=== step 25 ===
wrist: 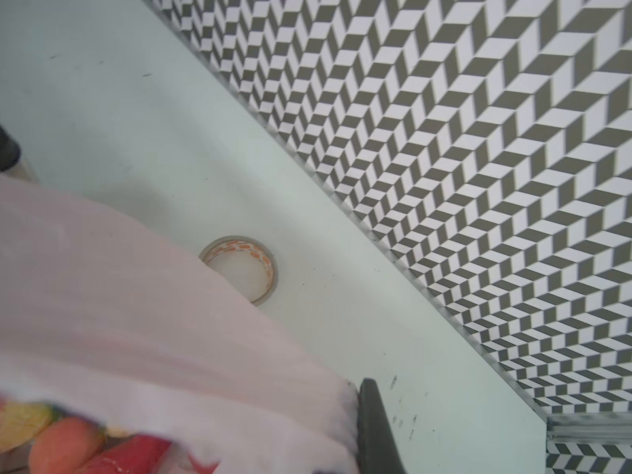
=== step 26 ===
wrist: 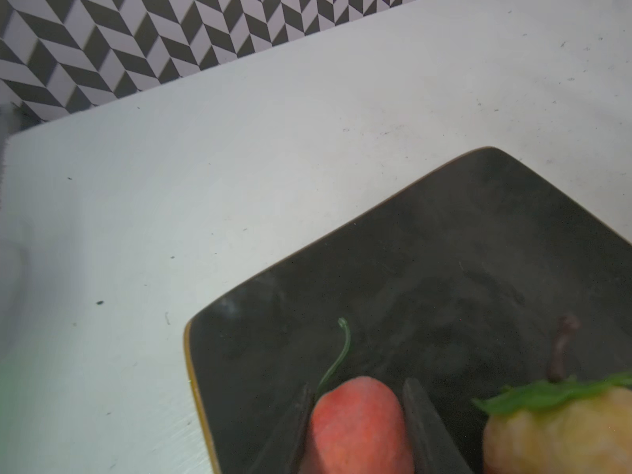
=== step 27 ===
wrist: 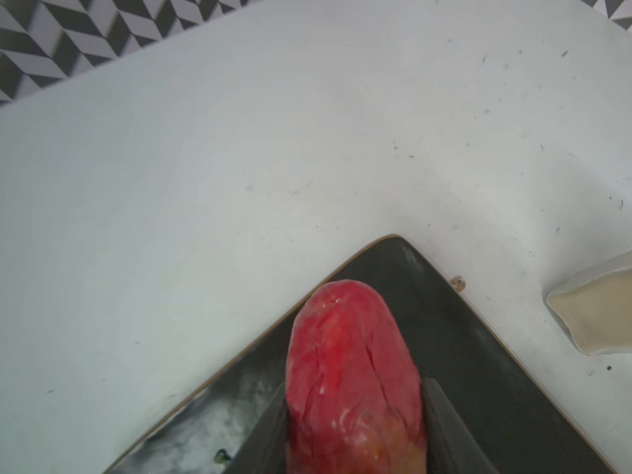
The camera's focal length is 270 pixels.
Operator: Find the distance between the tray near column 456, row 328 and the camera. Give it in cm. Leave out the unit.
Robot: 15.2
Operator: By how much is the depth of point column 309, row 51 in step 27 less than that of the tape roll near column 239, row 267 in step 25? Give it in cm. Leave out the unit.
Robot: 7.2
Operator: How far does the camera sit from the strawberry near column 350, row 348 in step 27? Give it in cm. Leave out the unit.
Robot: 7.7
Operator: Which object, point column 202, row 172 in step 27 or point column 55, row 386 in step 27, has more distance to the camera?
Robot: point column 202, row 172 in step 27
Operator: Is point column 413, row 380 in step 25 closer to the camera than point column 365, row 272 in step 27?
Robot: no
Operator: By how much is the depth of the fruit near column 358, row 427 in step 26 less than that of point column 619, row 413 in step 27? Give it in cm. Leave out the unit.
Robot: 7.1
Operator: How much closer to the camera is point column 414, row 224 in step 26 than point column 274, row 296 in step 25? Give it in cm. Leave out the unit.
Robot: 19.7
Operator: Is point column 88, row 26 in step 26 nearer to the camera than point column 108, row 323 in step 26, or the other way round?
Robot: point column 108, row 323 in step 26
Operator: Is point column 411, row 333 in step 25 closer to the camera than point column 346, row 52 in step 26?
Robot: no
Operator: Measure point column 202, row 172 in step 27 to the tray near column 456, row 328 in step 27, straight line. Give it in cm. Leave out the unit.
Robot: 20.8
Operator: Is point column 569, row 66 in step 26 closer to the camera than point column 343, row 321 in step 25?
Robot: yes
